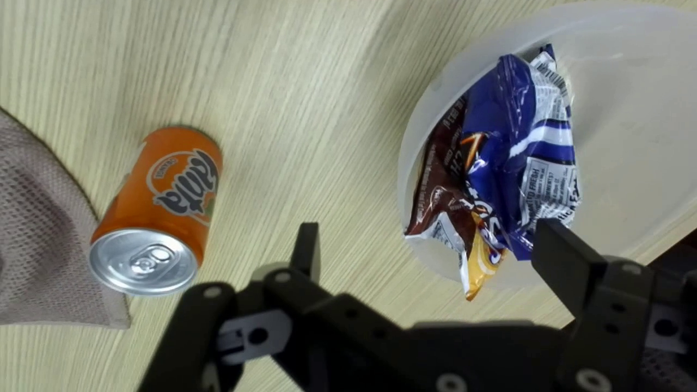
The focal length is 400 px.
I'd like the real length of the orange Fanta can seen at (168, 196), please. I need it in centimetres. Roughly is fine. 11 centimetres
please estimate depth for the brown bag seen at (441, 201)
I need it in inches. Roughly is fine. 10 inches
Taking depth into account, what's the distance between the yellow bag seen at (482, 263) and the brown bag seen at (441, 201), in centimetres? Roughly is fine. 6 centimetres
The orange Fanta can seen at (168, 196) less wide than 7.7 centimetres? yep
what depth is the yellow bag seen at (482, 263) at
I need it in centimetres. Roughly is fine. 26 centimetres
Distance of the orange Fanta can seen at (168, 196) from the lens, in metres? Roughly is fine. 0.22 metres
